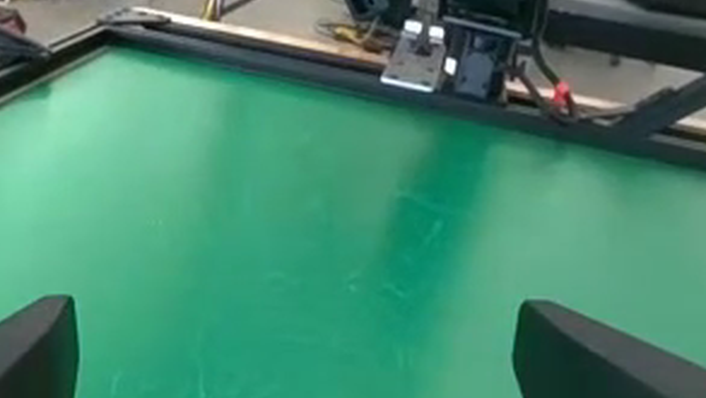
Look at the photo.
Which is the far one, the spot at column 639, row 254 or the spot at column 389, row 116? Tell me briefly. The spot at column 389, row 116 sits farther back.
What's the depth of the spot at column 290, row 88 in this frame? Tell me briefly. It's 0.73 m away.
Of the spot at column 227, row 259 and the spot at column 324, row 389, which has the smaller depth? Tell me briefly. That's the spot at column 324, row 389.
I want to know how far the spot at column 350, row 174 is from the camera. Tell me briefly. The camera is 0.57 m from the spot at column 350, row 174.
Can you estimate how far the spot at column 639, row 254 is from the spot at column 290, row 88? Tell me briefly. About 0.34 m, straight-line.
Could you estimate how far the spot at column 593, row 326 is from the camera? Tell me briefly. 0.10 m.
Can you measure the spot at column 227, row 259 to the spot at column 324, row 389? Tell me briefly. approx 0.11 m
